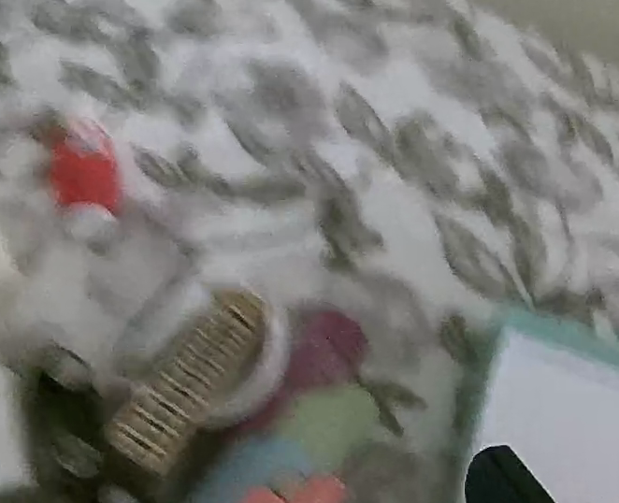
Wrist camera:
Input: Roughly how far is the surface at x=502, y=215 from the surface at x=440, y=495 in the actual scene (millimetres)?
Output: 141 mm.
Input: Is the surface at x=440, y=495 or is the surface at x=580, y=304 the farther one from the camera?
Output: The surface at x=580, y=304.
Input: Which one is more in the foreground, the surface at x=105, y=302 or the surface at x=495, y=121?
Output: The surface at x=105, y=302.
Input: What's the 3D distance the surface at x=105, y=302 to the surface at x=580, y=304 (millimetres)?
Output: 218 mm.
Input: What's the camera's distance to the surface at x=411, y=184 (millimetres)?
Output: 278 mm.
